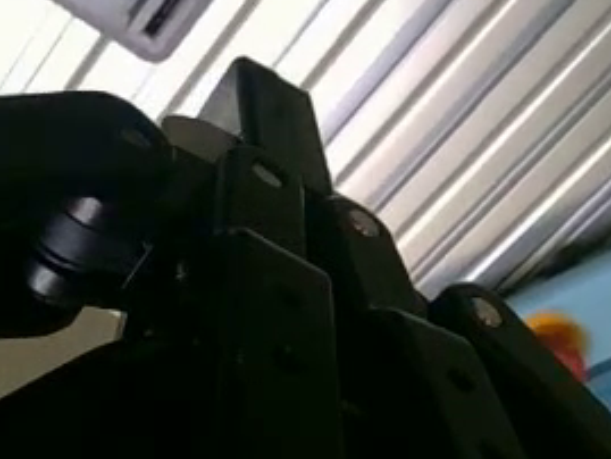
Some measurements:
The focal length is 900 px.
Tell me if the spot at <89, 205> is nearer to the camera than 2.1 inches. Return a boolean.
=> False
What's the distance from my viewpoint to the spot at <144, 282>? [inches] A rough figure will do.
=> Somewhere near 4 inches.
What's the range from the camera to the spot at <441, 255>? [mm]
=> Maybe 423 millimeters.
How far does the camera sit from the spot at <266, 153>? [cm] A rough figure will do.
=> The spot at <266, 153> sits about 12 centimeters away.
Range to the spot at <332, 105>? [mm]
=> Somewhere near 376 millimeters.
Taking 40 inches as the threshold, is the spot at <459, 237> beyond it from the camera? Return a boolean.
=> False
